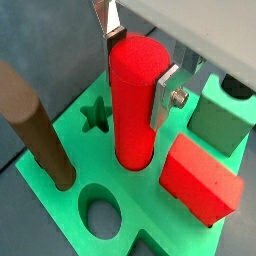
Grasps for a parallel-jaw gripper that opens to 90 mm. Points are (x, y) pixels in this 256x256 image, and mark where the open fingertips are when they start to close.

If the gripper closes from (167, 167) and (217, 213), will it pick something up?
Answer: No

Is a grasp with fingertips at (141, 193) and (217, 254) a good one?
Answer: No

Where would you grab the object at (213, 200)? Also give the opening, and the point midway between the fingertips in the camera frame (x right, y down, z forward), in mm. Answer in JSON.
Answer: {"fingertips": [[155, 159], [234, 217]], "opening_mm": 86, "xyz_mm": [71, 45, 165]}

